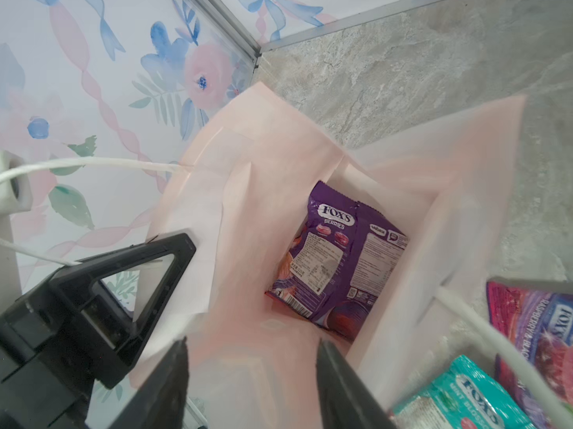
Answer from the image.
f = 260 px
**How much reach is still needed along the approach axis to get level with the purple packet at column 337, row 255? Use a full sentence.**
Counting only the direction the gripper points, the purple packet at column 337, row 255 is ahead of the jaw tips by 12.6 centimetres.

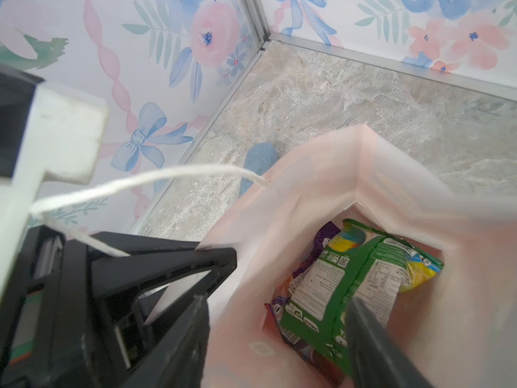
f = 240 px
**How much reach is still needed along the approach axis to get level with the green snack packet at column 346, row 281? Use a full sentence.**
Counting only the direction the gripper points, the green snack packet at column 346, row 281 is ahead of the jaw tips by 12.5 centimetres.

